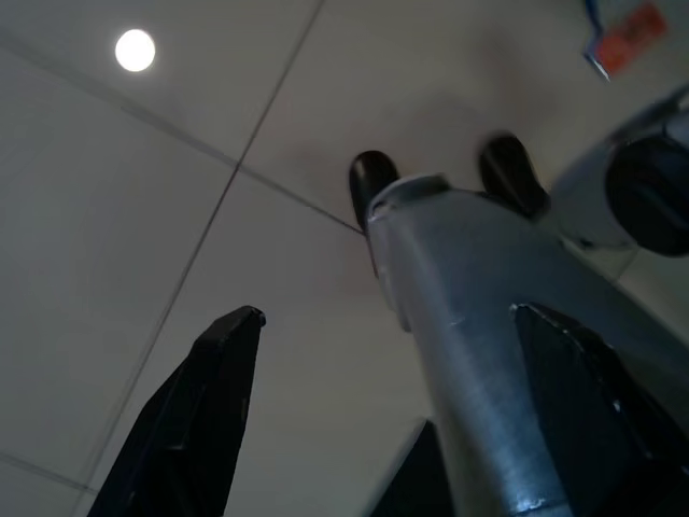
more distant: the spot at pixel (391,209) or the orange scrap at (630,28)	The orange scrap at (630,28)
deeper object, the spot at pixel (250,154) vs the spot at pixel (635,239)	The spot at pixel (250,154)
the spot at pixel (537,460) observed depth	0.10m
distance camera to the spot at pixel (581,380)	0.08m
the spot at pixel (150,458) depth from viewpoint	0.06m
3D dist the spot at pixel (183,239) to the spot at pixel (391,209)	0.44m
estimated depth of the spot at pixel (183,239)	0.61m
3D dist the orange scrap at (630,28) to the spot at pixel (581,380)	0.71m
